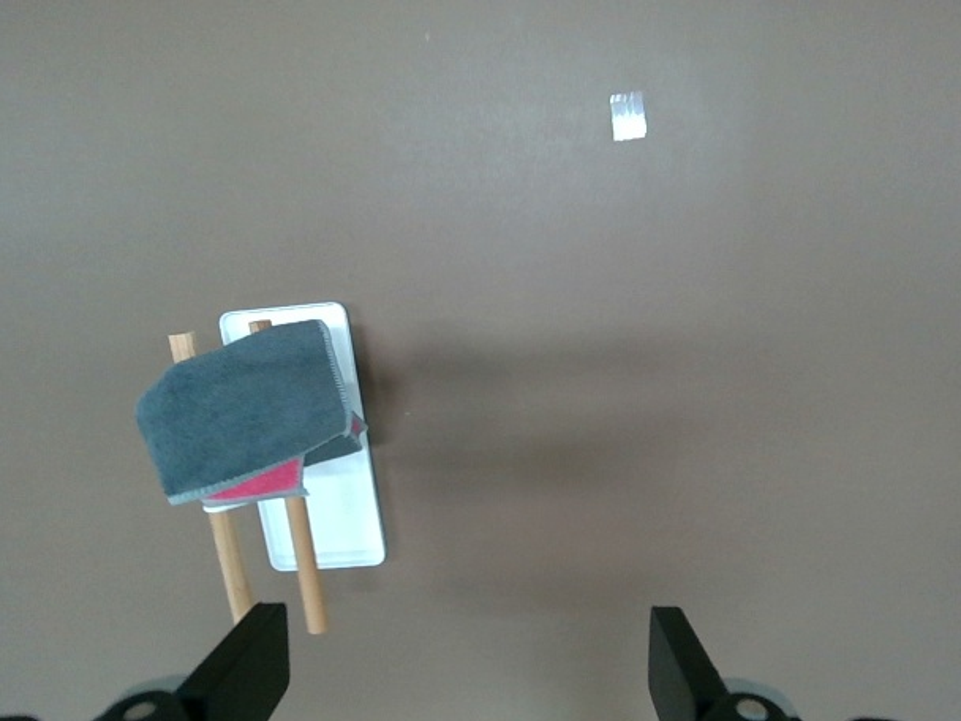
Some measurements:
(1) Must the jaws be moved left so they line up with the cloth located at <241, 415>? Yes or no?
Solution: Yes.
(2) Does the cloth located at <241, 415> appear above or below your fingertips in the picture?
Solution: Above.
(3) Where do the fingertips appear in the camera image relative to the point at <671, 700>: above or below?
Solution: Above.
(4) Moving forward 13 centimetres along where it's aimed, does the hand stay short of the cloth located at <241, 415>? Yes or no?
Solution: Yes.
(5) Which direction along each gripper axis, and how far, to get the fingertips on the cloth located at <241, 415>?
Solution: Left 16.3 centimetres, then up 2.4 centimetres, then forward 23.0 centimetres.
